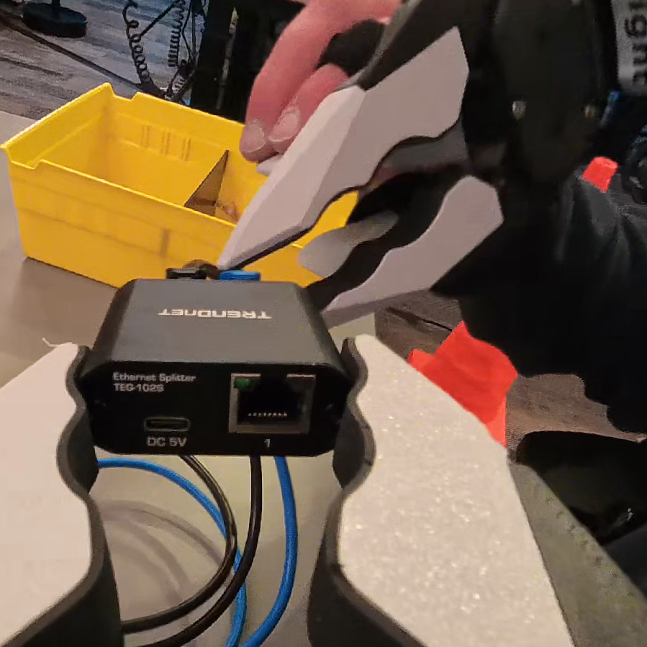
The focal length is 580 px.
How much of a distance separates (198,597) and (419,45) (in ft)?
0.864

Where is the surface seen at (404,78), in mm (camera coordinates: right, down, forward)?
(21, -72, 190)

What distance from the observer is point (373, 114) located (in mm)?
185

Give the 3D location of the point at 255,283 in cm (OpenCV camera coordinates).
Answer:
(-1.8, -0.9, 14.6)

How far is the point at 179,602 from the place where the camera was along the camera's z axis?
0.984 ft

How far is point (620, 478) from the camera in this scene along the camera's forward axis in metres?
0.401

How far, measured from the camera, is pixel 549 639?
67mm

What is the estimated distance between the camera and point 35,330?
0.433 m

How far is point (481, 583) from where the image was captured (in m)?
0.073

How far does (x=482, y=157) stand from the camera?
22.8cm

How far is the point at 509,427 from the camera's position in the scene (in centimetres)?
172.1

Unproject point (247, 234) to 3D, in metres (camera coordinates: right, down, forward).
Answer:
(-0.024, -0.025, 0.172)

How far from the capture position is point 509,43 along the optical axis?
21.0 cm
